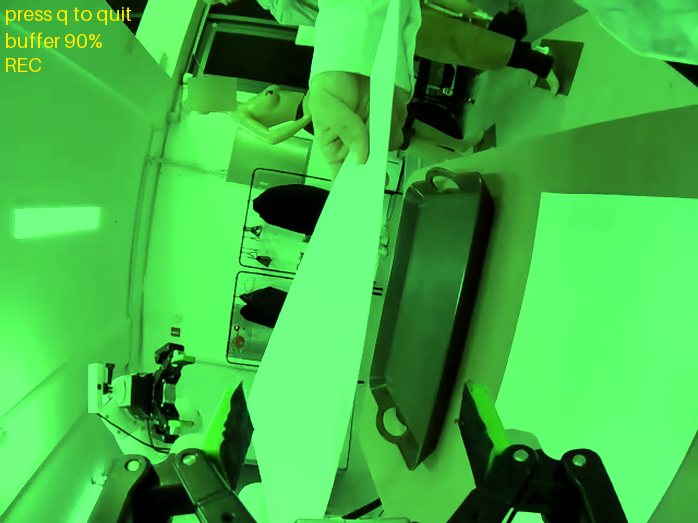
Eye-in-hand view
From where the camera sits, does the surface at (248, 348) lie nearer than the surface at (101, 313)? No.
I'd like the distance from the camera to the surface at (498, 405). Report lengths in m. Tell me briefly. Depth: 0.36 meters.
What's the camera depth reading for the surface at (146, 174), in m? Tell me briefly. Roughly 3.76 meters.
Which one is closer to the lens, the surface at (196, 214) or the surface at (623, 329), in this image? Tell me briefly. The surface at (623, 329), it seems.
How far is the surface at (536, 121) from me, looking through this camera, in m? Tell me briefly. Roughly 1.70 meters.
